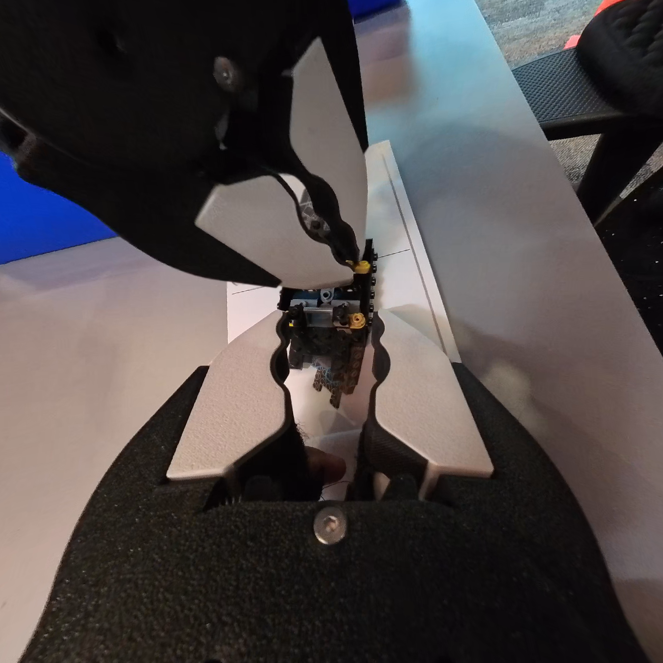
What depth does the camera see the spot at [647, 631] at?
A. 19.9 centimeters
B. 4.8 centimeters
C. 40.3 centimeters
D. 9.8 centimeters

D.

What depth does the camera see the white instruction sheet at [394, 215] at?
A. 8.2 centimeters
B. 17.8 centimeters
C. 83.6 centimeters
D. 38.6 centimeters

B.

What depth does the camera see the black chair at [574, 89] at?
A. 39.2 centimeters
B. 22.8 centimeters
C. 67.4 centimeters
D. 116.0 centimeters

B.

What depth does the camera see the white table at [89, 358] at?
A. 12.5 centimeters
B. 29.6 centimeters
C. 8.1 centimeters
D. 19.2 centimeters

D.

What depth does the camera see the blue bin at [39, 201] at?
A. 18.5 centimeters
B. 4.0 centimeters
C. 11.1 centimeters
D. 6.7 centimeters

A.

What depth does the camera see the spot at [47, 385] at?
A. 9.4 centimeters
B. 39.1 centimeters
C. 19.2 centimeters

C.

